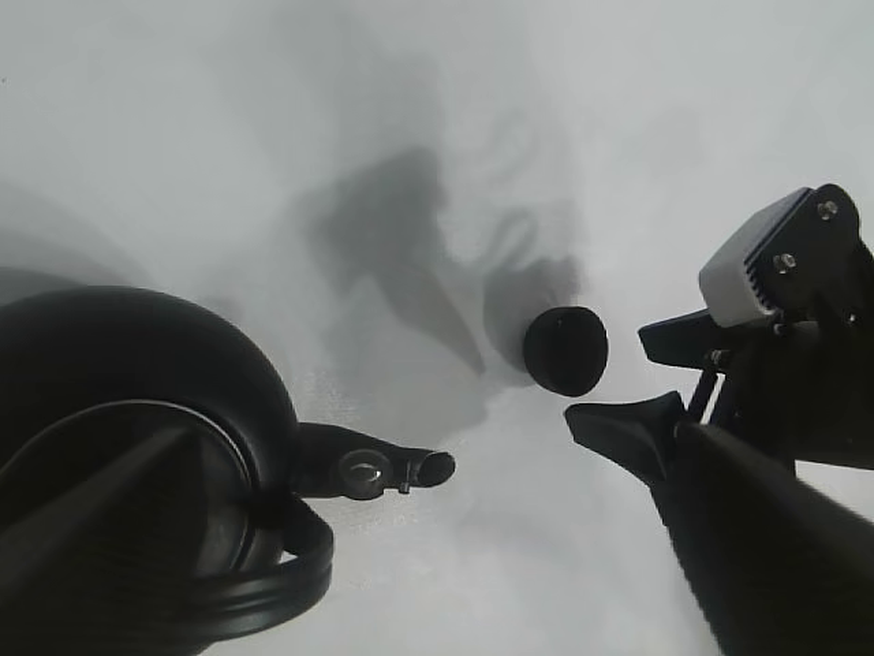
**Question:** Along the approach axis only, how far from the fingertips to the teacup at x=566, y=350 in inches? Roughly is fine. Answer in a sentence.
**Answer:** In the pointing direction, the distance still to close between the jaws and the teacup at x=566, y=350 is 9 in.

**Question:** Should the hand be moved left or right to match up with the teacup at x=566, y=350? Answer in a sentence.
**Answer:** The teacup at x=566, y=350 lies to the gripper's right.

